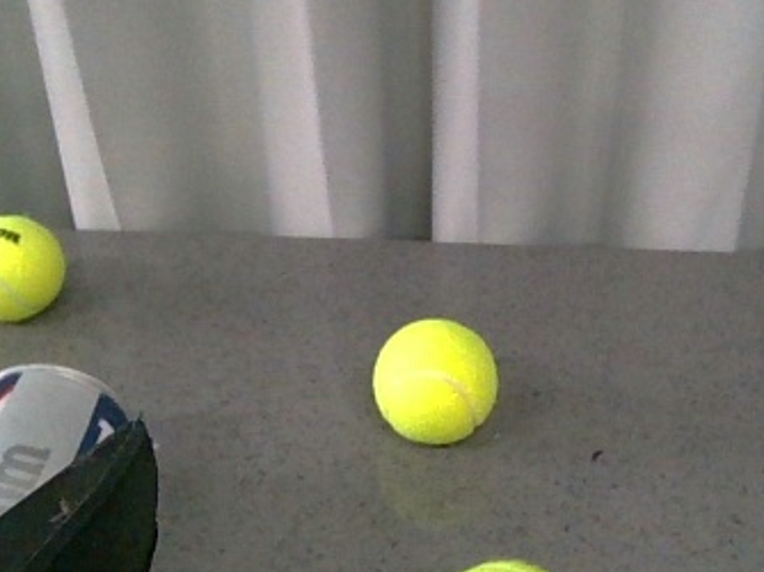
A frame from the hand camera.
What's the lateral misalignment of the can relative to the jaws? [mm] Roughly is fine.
Left: 196 mm.
